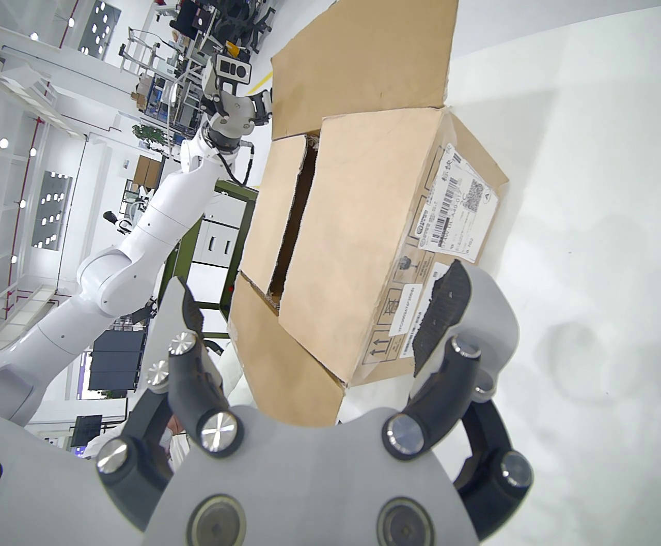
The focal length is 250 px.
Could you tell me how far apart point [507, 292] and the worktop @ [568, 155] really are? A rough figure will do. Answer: around 15 centimeters
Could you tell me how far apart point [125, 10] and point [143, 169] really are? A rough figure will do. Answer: around 568 centimeters
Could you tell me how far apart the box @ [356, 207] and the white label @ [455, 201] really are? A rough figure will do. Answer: around 9 centimeters
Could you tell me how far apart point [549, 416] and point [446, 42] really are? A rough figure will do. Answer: around 33 centimeters
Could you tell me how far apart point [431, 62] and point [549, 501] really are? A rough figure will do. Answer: around 39 centimeters
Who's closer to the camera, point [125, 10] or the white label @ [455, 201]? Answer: the white label @ [455, 201]
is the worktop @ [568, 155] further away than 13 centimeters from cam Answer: yes
